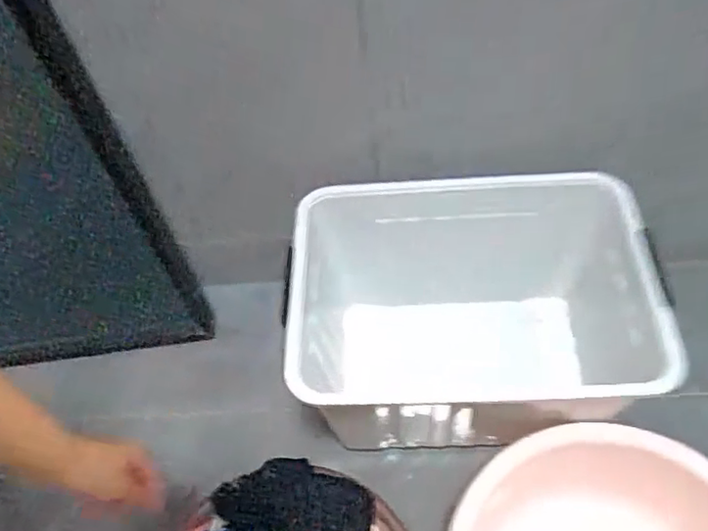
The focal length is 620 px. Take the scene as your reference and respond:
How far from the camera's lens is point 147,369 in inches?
40.55

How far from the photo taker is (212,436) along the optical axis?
979 millimetres

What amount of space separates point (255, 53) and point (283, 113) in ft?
0.347

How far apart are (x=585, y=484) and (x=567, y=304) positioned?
28.4cm

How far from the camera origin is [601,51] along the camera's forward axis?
64.2 centimetres

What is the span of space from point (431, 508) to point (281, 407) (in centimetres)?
27.2

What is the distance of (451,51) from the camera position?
65.7 centimetres

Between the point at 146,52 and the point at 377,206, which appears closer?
the point at 146,52

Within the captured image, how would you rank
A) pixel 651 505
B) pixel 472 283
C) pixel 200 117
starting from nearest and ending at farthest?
pixel 651 505, pixel 200 117, pixel 472 283

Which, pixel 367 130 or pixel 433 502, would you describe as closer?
pixel 367 130

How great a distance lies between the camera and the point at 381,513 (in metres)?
0.800

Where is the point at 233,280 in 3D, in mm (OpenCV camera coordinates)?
(-212, 27, 1096)

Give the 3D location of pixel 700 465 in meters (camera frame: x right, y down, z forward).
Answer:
(0.416, 0.241, 0.734)

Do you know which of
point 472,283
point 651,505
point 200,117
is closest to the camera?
point 651,505

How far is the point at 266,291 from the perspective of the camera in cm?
110.3

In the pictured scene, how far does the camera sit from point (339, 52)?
2.295 ft

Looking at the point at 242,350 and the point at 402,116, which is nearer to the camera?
the point at 402,116

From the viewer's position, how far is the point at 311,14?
64.3cm

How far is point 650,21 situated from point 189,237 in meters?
0.744

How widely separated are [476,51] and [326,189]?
297 millimetres

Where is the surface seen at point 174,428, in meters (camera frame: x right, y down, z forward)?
(-0.284, 0.258, 0.986)

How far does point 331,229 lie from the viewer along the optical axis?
3.009 ft

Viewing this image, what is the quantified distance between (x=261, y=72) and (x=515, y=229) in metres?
0.409
